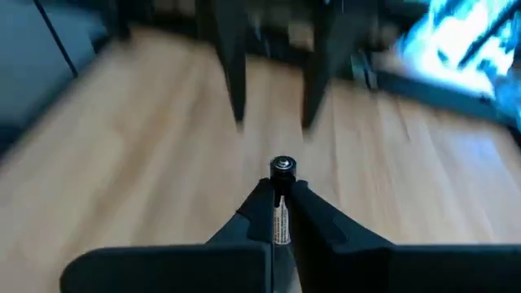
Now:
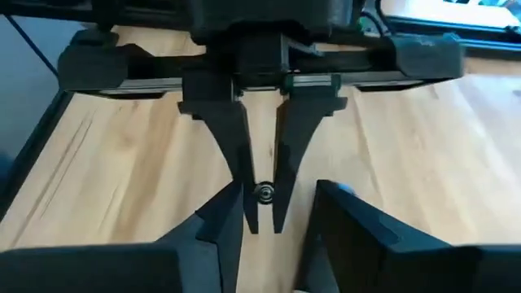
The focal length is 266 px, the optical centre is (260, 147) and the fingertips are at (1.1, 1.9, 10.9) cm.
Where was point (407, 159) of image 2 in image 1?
[371, 191]
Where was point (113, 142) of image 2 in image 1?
[111, 126]
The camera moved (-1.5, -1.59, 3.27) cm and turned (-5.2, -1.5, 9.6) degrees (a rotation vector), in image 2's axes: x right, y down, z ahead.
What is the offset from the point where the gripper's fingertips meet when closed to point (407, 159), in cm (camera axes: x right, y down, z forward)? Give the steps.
In image 1: (371, 191)
Lens distortion: small
Without the rotation = (371, 191) rotated by (5.2, 1.5, -9.6) degrees = (382, 147)
Shift in x = 382 − 407 = -25 px
Pixels from centre = 382 − 260 = 122 px
Depth = (focal length × move right − pixels from centre × move ahead) ÷ shift = (266 × (-1.5) − 122 × 3.27) ÷ (-25) = (-399 − 398.94) ÷ (-25) = -797.94 ÷ (-25) = 31.9 cm
Right of the camera ≈ 17.8 cm
Down from the camera ≈ 1.4 cm
Offset = (right, down, depth) − fingertips = (17.8, 1.4, 31.9) − (1.1, 1.9, 10.9) = (16.7, -0.5, 21.0) cm
Between the fingers? no
